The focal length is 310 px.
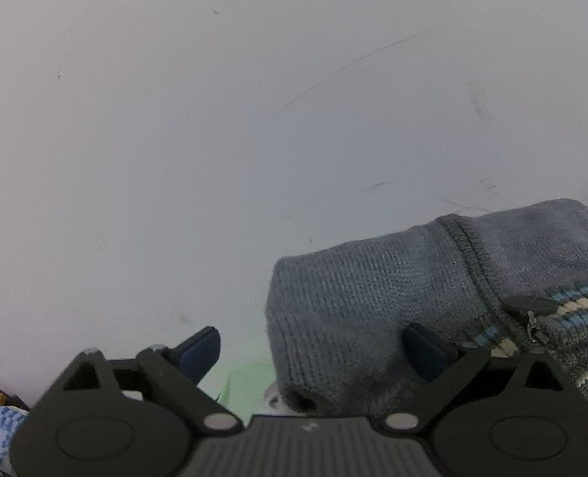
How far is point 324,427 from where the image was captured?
0.183 feet

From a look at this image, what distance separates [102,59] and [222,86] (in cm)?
15.2

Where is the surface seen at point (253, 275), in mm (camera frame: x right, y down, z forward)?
(-50, 45, 380)

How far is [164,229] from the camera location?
0.347 metres

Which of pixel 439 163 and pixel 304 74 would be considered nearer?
pixel 304 74

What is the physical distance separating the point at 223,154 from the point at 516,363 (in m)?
0.312

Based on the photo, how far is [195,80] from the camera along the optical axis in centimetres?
28.1

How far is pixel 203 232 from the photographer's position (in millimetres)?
352

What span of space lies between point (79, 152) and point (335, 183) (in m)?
0.309

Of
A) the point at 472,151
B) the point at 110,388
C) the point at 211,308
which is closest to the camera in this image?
the point at 110,388

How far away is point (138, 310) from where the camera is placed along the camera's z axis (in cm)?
39.2

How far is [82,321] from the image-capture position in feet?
1.302

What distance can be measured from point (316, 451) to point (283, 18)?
33.9 cm

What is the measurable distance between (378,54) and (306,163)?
5.76 inches

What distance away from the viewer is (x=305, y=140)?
0.317 meters

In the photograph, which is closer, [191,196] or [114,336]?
[191,196]

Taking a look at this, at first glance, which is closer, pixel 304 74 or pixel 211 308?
pixel 304 74

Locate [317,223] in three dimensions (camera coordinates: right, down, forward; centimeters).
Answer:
(2.7, -1.7, 35.8)

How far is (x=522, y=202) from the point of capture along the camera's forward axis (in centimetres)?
36.2

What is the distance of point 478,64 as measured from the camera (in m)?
0.280

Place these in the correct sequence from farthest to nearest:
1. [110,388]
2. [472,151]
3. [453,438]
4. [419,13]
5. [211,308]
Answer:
[211,308] > [472,151] > [419,13] > [110,388] > [453,438]

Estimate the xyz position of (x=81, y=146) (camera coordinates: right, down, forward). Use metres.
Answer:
(-0.254, -0.112, 0.293)

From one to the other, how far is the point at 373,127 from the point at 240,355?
34.8 cm
